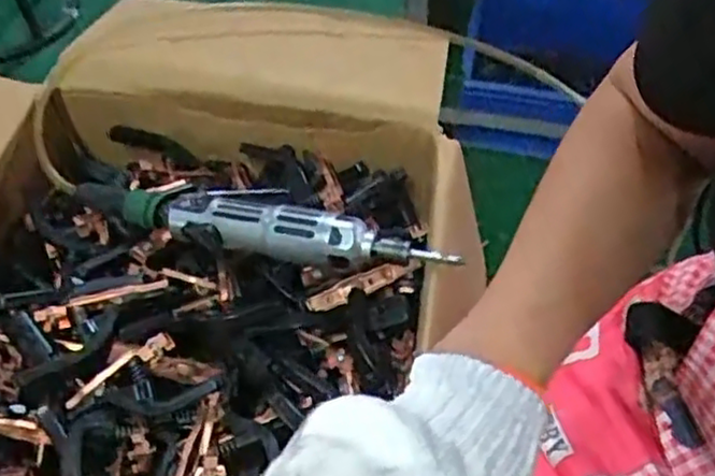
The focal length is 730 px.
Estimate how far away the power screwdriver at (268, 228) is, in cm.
54.9
